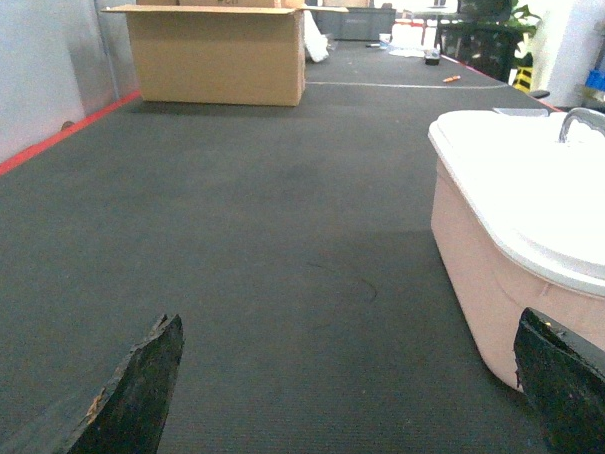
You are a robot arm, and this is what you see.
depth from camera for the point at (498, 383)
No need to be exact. Estimated at 34 cm.
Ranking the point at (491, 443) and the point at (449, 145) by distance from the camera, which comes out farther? It's the point at (449, 145).
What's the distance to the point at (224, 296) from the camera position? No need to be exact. 44 cm.
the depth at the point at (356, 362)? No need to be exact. 36 cm from the camera.
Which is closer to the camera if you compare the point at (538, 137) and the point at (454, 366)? The point at (454, 366), I think.
